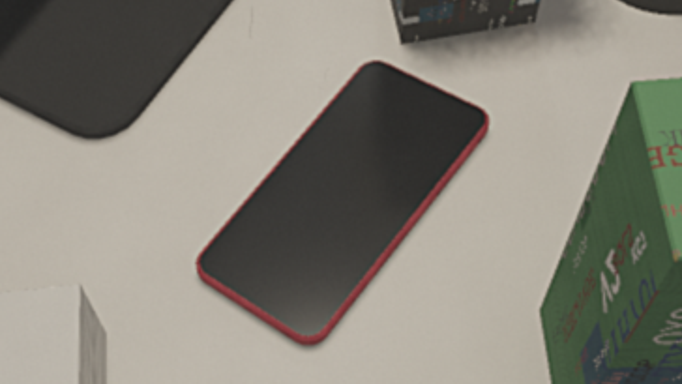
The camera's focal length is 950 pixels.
viewer distance to pixel (345, 293) (inches):
17.2
pixel (289, 373) to the cube at (32, 368) straight line (inches):
4.6
camera depth of the cube at (32, 368) (inches):
14.6
farther from lens, the phone at (341, 201) or pixel (617, 220):
phone at (341, 201)
nearer item, pixel (583, 362) vs pixel (130, 317):
pixel (583, 362)
pixel (289, 373) observed depth (inches):
16.8
